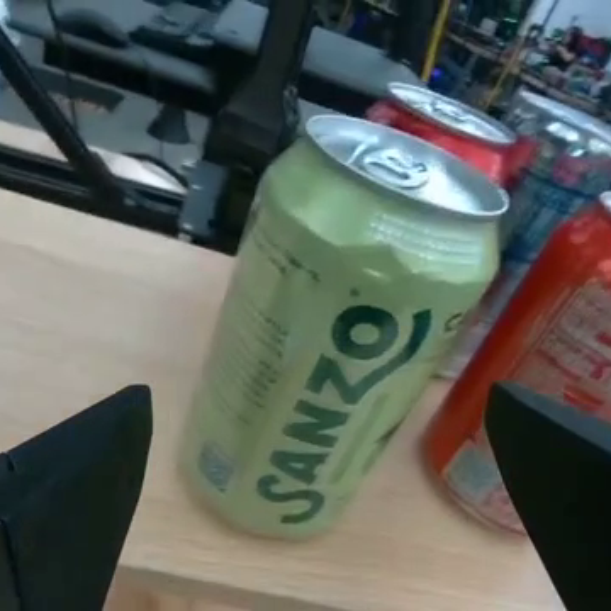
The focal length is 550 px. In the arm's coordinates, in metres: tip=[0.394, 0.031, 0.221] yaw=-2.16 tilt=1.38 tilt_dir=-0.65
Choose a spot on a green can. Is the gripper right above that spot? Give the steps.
Green can: at (347, 325)
Spot straight below the gripper: below the image
Error right in the image ≈ 0.007 m
Error up in the image ≈ 0.030 m
Image right, in the arm's axes = (cos(yaw), sin(yaw)) = (cos(-2.16), sin(-2.16)) = (-0.556, -0.831)
Image up, in the arm's axes = (-sin(yaw), cos(yaw)) = (0.831, -0.556)
Move = error right × image right + error up × image up = 0.007 × (-0.556, -0.831) + 0.030 × (0.831, -0.556) = (0.021, -0.022) m
Target = tip + move = (0.394, 0.031) + (0.021, -0.022) = (0.415, 0.009) m
Distance to move = √(0.021² + (-0.022)²) = 0.030 m
Lined up (within 0.02 m)? 0.030 ≥ 0.02, so no
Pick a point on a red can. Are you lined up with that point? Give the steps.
Red can: at (601, 357)
Spot straight below the gripper: below the image
Error right in the image ≈ 0.096 m
Error up in the image ≈ 0.053 m
Image right, in the arm's axes = (cos(yaw), sin(yaw)) = (cos(-2.16), sin(-2.16)) = (-0.556, -0.831)
Image up, in the arm's axes = (-sin(yaw), cos(yaw)) = (0.831, -0.556)
Move = error right × image right + error up × image up = 0.096 × (-0.556, -0.831) + 0.053 × (0.831, -0.556) = (-0.009, -0.109) m
Target = tip + move = (0.394, 0.031) + (-0.009, -0.109) = (0.385, -0.078) m
Distance to move = √((-0.009)² + (-0.109)²) = 0.109 m
Lined up (within 0.02 m)? 0.109 ≥ 0.02, so no
